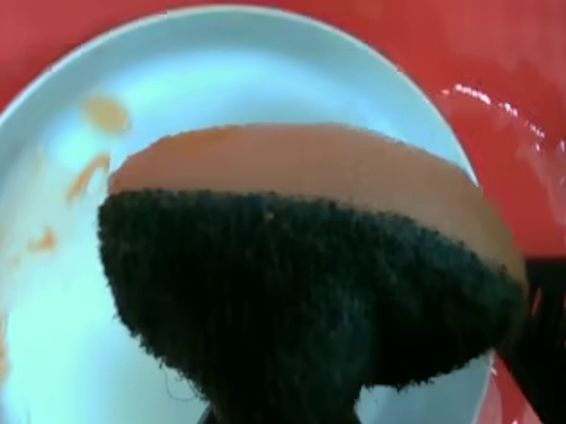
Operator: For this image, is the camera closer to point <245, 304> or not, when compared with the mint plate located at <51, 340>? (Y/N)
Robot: Y.
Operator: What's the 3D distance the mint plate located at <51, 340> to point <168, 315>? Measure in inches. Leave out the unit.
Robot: 4.4
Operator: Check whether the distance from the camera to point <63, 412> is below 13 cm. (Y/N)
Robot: N.
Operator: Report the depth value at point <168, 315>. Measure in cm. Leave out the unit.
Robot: 7.3
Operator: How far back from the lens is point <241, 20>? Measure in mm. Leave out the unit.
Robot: 181
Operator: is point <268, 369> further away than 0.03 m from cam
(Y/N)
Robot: Y.
